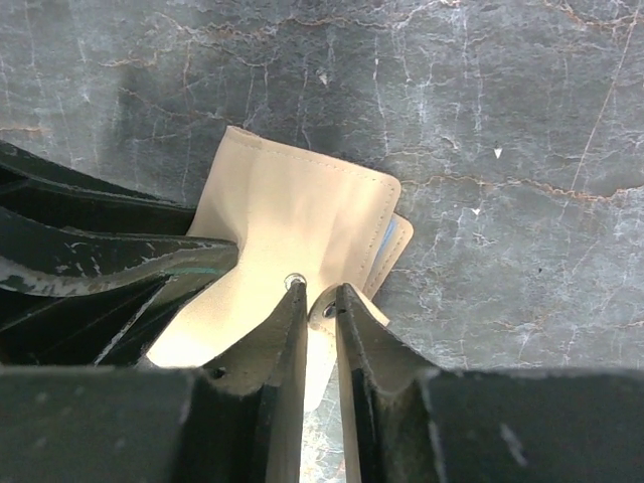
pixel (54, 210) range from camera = 11.1 centimeters
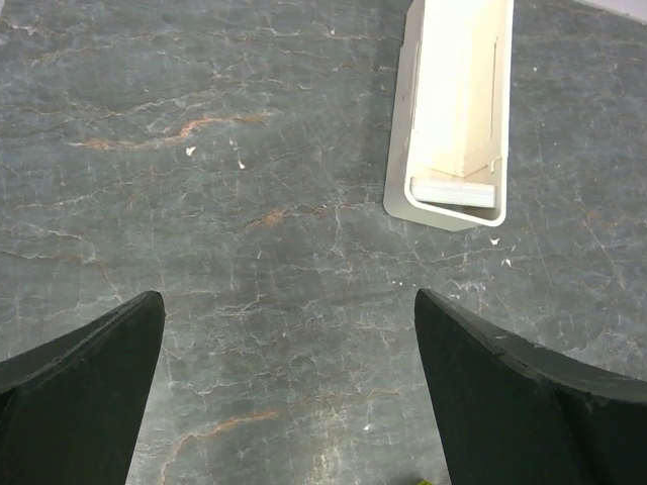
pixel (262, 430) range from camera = 35.0 centimeters
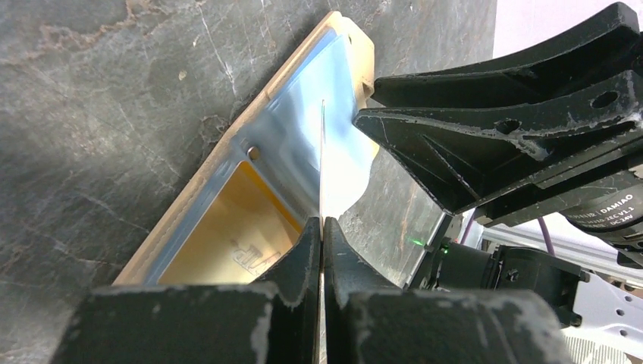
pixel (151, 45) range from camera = 9.9 centimeters
